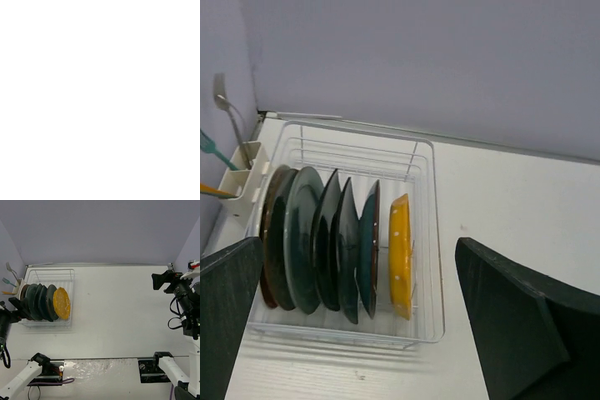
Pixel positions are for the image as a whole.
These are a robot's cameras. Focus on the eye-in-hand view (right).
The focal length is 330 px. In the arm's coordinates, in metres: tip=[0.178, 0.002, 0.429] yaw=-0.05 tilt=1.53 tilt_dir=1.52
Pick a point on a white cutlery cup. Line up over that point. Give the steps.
White cutlery cup: pixel (246, 178)
Where the gripper would land: (334, 384)
Error right in the picture ≈ -0.168 m
Error up in the picture ≈ 0.281 m
Picture right, in the arm's axes = (cos(yaw), sin(yaw)) = (cos(-0.05), sin(-0.05)) = (0.999, -0.050)
Picture up, in the arm's axes = (-sin(yaw), cos(yaw)) = (0.050, 0.999)
Move = error right × picture right + error up × picture up = -0.168 × (0.999, -0.050) + 0.281 × (0.050, 0.999) = (-0.154, 0.289) m
Goal = tip + move = (0.178, 0.002) + (-0.154, 0.289) = (0.024, 0.291) m
Distance to move = √((-0.154)² + 0.289²) = 0.327 m
Lined up before moving (within 0.02 m)? 0.327 ≥ 0.02, so no
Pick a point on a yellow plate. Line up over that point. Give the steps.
Yellow plate: pixel (400, 254)
Where the gripper would land: (334, 384)
Error right in the picture ≈ 0.070 m
Error up in the picture ≈ 0.123 m
Picture right, in the arm's axes = (cos(yaw), sin(yaw)) = (cos(-0.05), sin(-0.05)) = (0.999, -0.050)
Picture up, in the arm's axes = (-sin(yaw), cos(yaw)) = (0.050, 0.999)
Move = error right × picture right + error up × picture up = 0.070 × (0.999, -0.050) + 0.123 × (0.050, 0.999) = (0.076, 0.119) m
Goal = tip + move = (0.178, 0.002) + (0.076, 0.119) = (0.254, 0.121) m
Distance to move = √(0.076² + 0.119²) = 0.141 m
Lined up before moving (within 0.02 m)? 0.141 ≥ 0.02, so no
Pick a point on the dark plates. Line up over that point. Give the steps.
Dark plates: pixel (304, 242)
Where the gripper would land: (334, 384)
Error right in the picture ≈ -0.053 m
Error up in the picture ≈ 0.142 m
Picture right, in the arm's axes = (cos(yaw), sin(yaw)) = (cos(-0.05), sin(-0.05)) = (0.999, -0.050)
Picture up, in the arm's axes = (-sin(yaw), cos(yaw)) = (0.050, 0.999)
Move = error right × picture right + error up × picture up = -0.053 × (0.999, -0.050) + 0.142 × (0.050, 0.999) = (-0.046, 0.145) m
Goal = tip + move = (0.178, 0.002) + (-0.046, 0.145) = (0.132, 0.147) m
Distance to move = √((-0.046)² + 0.145²) = 0.152 m
Lined up before moving (within 0.02 m)? 0.152 ≥ 0.02, so no
